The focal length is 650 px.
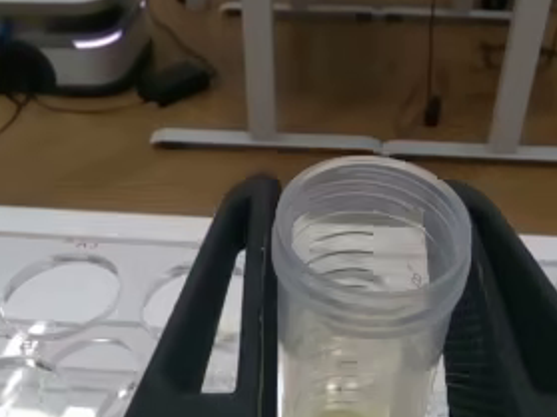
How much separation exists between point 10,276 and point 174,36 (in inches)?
87.16

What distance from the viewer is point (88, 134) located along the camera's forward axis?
1774mm

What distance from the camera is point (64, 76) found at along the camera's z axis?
6.271ft

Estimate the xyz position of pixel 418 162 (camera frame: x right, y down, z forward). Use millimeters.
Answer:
(352, -114, 1614)

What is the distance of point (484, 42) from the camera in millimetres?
2204

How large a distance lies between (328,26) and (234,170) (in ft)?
3.209

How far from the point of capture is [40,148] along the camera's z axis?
1.724 meters

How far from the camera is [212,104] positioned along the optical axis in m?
1.891

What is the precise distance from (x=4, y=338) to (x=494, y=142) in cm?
153.5

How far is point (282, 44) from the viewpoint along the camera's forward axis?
87.77 inches

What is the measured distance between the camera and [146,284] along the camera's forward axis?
0.174m

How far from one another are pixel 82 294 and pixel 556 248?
199mm

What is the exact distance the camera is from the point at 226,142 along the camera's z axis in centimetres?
167.0

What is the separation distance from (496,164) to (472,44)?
75.1 centimetres

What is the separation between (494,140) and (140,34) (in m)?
1.156

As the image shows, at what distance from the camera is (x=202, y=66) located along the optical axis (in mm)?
1969

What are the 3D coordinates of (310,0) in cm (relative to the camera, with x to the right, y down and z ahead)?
(13.1, -81.6, 257.0)

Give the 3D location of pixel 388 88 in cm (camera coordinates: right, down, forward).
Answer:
(33.4, -36.0, 195.3)
